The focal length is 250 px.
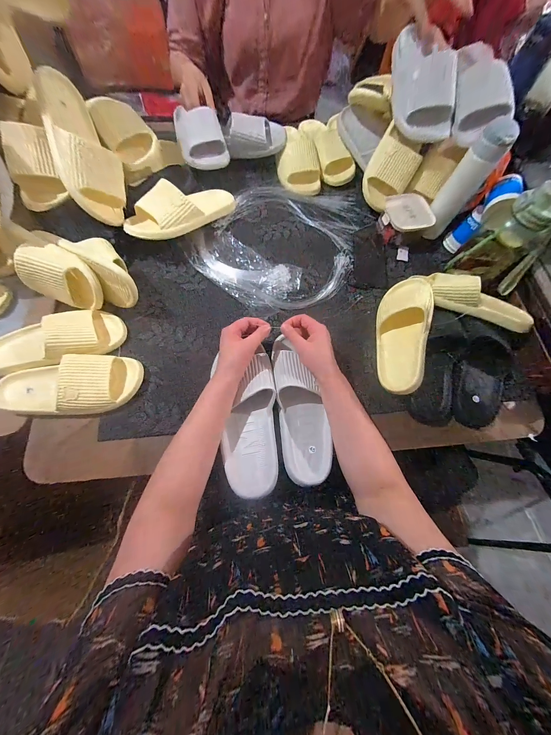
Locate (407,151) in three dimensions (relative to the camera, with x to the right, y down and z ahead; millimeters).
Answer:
(302, -494, 584)

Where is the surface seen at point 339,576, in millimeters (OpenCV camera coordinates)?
(61, 197, 241)

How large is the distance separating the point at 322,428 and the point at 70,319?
50.8cm

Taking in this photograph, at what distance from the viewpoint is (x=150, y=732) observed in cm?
14.9

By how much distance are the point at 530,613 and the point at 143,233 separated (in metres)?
1.756

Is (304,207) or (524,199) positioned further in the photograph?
(304,207)

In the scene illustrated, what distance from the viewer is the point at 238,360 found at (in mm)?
430

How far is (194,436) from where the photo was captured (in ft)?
1.231

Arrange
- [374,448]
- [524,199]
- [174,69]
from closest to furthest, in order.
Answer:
[374,448] → [524,199] → [174,69]

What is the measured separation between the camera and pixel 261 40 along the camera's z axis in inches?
27.52

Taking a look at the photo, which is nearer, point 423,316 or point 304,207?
point 423,316

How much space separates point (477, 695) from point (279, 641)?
12.8 centimetres

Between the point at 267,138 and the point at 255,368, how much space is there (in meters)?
0.645

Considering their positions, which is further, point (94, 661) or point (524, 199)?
point (524, 199)

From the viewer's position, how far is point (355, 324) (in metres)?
0.568

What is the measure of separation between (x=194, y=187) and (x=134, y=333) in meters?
0.410

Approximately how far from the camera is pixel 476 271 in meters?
0.572

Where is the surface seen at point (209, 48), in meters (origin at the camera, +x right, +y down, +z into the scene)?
(-0.185, -0.897, 0.716)

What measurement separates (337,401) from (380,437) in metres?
0.091

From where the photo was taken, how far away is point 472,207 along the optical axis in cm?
59.4

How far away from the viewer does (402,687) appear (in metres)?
0.162

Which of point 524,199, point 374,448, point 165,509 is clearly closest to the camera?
point 165,509

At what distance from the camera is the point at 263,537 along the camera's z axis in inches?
11.04
